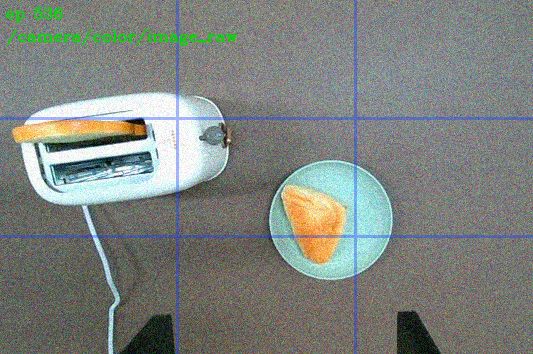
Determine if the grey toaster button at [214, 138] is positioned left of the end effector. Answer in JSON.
{"value": true}
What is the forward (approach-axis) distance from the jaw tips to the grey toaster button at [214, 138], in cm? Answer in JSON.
{"value_cm": 33.8}
